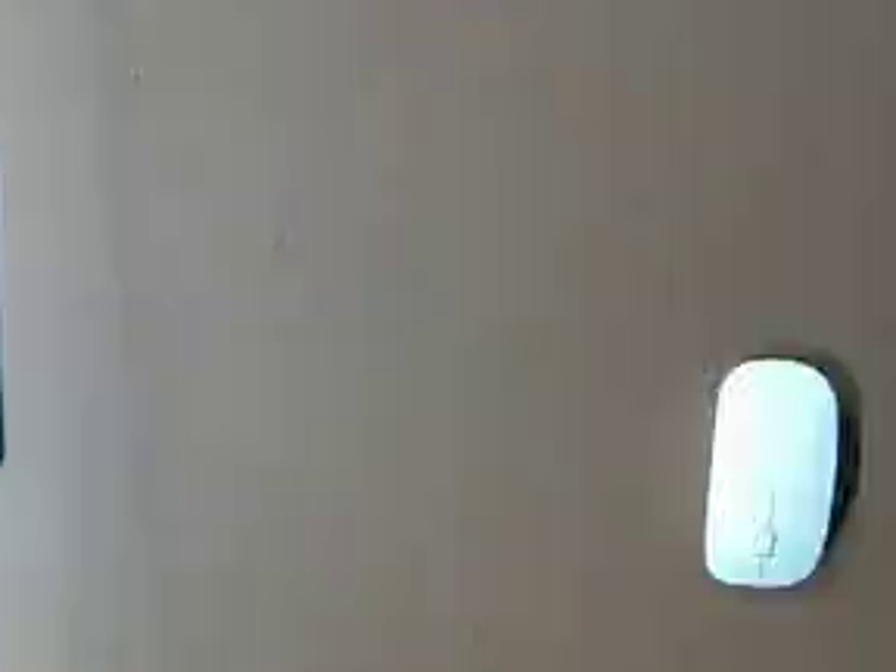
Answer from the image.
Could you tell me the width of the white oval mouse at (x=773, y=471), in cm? About 5.8 cm.
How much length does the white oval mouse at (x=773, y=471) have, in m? 0.112 m.
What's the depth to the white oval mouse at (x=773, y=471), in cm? About 57.0 cm from the camera.
